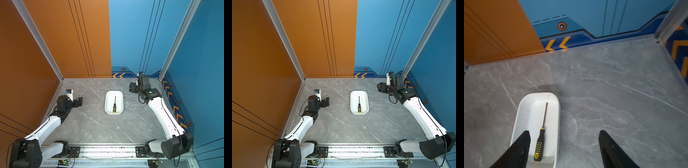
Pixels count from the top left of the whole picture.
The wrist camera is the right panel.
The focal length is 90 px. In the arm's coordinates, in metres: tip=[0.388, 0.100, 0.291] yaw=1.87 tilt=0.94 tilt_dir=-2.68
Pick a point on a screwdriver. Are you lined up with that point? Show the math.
Screwdriver: at (540, 143)
Where the gripper would land if lowered vertically: (584, 134)
Offset right in the image ≈ -0.158 m
Offset up in the image ≈ -0.028 m
Image right, in the arm's axes = (cos(yaw), sin(yaw)) = (cos(1.87), sin(1.87)) = (-0.295, 0.956)
Image up, in the arm's axes = (-sin(yaw), cos(yaw)) = (-0.956, -0.295)
Move = offset right × image right + offset up × image up = -0.158 × (-0.295, 0.956) + (-0.028) × (-0.956, -0.295) = (0.073, -0.143) m
New position = tip + move = (0.388, 0.100) + (0.073, -0.143) = (0.461, -0.043) m
Length of the move = √(0.073² + (-0.143)²) = 0.161 m
Lined up (within 0.02 m)? 0.161 ≥ 0.02, so no
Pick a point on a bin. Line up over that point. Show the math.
Bin: at (528, 110)
Where the gripper would land if lowered vertically: (584, 134)
Offset right in the image ≈ -0.230 m
Offset up in the image ≈ 0.082 m
Image right, in the arm's axes = (cos(yaw), sin(yaw)) = (cos(1.87), sin(1.87)) = (-0.295, 0.956)
Image up, in the arm's axes = (-sin(yaw), cos(yaw)) = (-0.956, -0.295)
Move = offset right × image right + offset up × image up = -0.230 × (-0.295, 0.956) + 0.082 × (-0.956, -0.295) = (-0.011, -0.244) m
New position = tip + move = (0.388, 0.100) + (-0.011, -0.244) = (0.377, -0.144) m
Length of the move = √((-0.011)² + (-0.244)²) = 0.244 m
Lined up to begin with (within 0.02 m)? 0.244 ≥ 0.02, so no
